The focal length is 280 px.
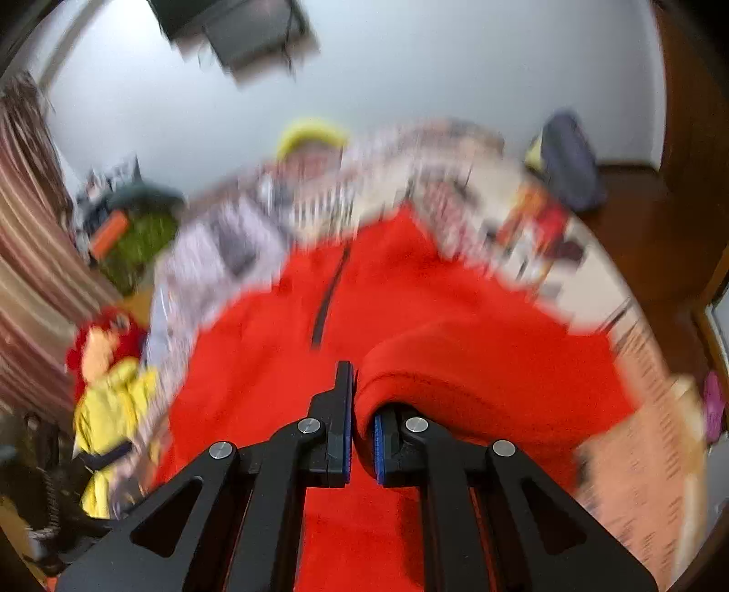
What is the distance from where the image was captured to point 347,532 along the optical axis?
160 mm

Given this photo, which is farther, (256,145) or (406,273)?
(256,145)

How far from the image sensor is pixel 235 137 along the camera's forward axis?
1.138m

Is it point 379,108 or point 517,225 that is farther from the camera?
point 379,108

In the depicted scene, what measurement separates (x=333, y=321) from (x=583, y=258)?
0.333 metres

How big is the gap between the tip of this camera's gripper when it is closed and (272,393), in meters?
0.162

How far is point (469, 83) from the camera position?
868mm

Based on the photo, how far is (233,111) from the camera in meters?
1.024

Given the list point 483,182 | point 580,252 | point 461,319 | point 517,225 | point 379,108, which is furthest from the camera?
point 379,108

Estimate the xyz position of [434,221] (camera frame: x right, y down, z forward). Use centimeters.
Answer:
(11.1, -11.1, 36.9)

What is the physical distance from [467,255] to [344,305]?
7.06 inches

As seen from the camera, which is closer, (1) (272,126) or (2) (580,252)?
(2) (580,252)

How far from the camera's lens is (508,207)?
0.355 m

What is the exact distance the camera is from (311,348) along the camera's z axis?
0.267 metres

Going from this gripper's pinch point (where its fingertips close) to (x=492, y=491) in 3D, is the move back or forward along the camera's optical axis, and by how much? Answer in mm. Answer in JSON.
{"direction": "back", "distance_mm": 78}

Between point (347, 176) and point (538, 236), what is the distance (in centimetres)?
35.3

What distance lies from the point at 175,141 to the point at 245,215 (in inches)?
46.70

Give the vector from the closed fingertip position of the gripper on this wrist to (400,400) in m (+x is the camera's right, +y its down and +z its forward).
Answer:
(0.013, -0.004, -0.044)

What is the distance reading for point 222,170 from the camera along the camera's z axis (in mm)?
1278

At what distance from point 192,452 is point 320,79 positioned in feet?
4.338

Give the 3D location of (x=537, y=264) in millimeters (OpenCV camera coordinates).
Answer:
(233, -46, 302)

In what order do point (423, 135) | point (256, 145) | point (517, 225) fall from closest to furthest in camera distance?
1. point (517, 225)
2. point (423, 135)
3. point (256, 145)

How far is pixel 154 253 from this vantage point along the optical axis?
1.296m

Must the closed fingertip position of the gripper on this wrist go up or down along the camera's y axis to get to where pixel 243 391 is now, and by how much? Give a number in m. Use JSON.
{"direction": "down", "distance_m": 0.066}

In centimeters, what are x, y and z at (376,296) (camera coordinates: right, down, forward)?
(2.1, -0.4, 28.7)

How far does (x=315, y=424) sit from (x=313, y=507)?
169mm

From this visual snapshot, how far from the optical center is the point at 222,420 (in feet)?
0.902
